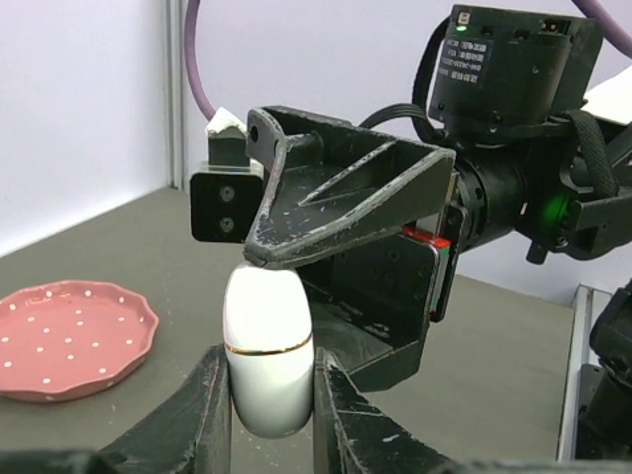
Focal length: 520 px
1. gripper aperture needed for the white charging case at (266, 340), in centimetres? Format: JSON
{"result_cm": 2.1}
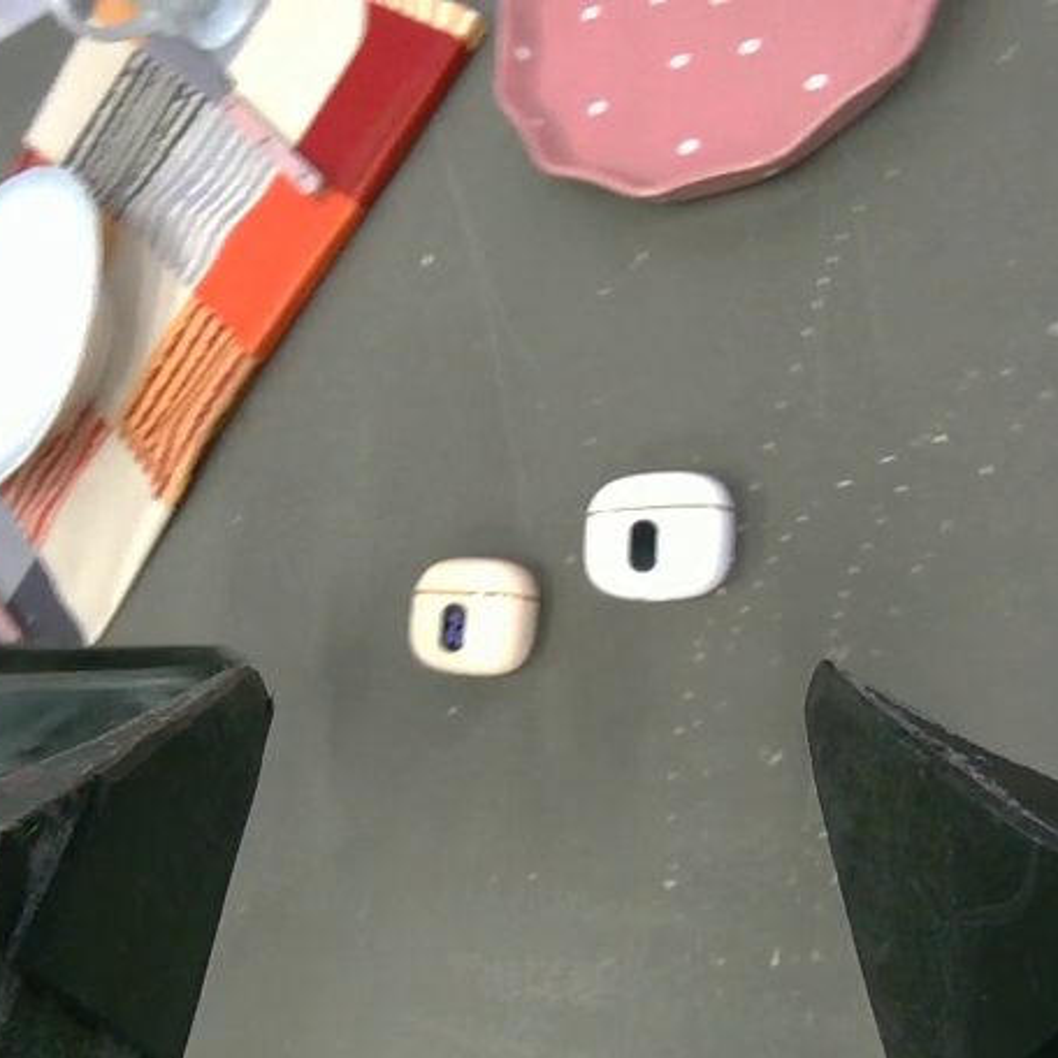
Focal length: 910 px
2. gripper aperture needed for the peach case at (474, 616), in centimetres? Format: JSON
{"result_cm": 5.2}
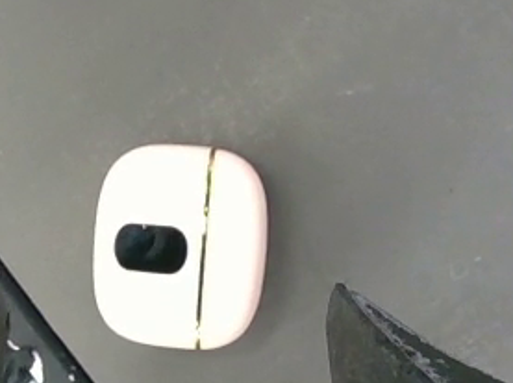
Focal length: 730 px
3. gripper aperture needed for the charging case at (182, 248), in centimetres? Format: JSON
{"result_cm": 4.4}
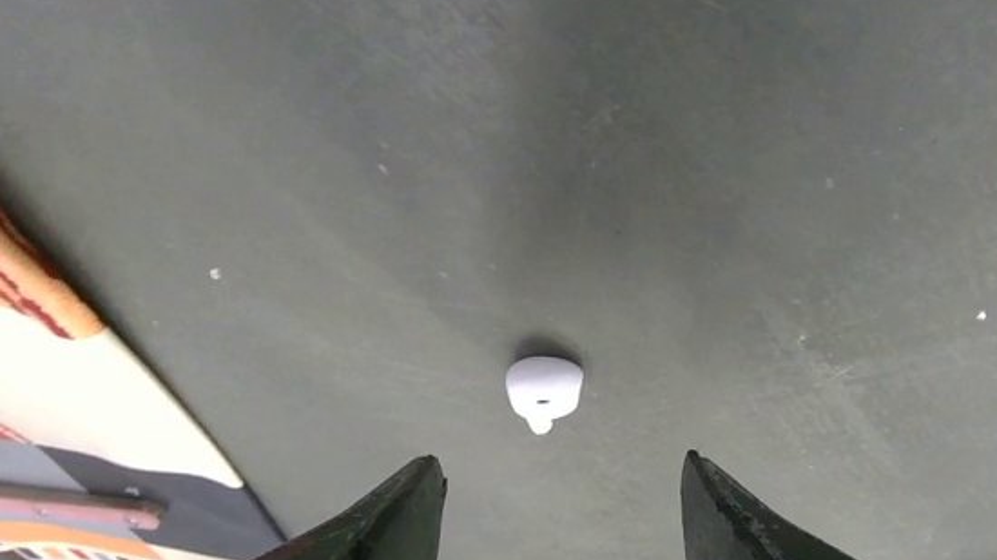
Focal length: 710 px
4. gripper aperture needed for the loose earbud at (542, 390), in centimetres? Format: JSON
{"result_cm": 1.8}
